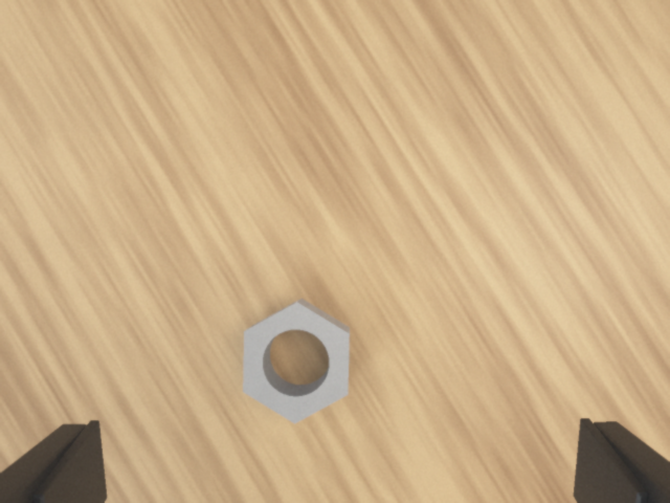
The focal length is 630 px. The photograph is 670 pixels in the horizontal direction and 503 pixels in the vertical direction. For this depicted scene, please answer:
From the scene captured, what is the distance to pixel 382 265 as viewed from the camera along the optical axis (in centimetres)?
24.9

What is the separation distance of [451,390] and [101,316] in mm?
143

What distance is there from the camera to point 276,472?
0.819 ft

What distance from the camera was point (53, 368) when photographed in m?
0.253

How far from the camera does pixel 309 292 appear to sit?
250mm

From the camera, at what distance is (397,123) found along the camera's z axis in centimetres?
24.9

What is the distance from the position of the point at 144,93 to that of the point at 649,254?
0.209 metres

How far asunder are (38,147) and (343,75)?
0.414ft

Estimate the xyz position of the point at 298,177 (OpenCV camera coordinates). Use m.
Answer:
(-0.014, -0.029, 0.250)

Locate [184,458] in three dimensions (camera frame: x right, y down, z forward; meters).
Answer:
(-0.060, 0.083, 0.251)

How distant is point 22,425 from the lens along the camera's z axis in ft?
0.830

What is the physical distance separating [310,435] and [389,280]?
6.9cm

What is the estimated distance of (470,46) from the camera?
0.248 metres

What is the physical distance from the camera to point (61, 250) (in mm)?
253

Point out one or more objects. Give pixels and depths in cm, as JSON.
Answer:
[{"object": "nut", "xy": [282, 390], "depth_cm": 23.3}]
